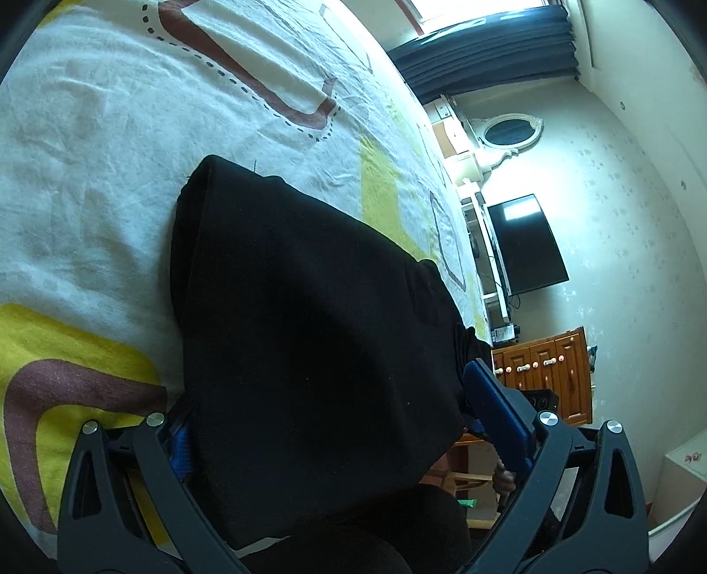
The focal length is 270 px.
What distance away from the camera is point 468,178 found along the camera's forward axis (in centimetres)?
225.2

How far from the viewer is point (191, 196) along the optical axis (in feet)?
0.268

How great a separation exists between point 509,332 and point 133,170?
6.726ft

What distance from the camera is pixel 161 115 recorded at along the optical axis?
0.084 metres

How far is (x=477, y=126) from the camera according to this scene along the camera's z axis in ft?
8.269

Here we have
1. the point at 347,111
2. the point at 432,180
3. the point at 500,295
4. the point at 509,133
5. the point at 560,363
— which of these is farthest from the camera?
the point at 509,133

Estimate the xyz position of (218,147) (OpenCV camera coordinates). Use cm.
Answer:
(-6.8, -7.1, 11.4)

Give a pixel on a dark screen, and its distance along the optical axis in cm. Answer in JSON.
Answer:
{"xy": [525, 243], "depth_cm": 178.8}

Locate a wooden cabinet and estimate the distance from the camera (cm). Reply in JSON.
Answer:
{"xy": [548, 371], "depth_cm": 131.2}

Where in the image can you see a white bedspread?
[110, 132]

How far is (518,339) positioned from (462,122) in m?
2.376

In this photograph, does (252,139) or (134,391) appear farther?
(252,139)

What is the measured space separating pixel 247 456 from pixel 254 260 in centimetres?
6.4

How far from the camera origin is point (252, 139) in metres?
0.137

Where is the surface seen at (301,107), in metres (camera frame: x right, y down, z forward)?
(-0.043, -0.151, 0.192)

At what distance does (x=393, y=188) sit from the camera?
0.332 metres

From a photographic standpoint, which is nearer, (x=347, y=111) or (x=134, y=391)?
(x=134, y=391)

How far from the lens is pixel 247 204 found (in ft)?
0.291

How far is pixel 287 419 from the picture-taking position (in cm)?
8.5

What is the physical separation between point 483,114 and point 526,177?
1.115 meters
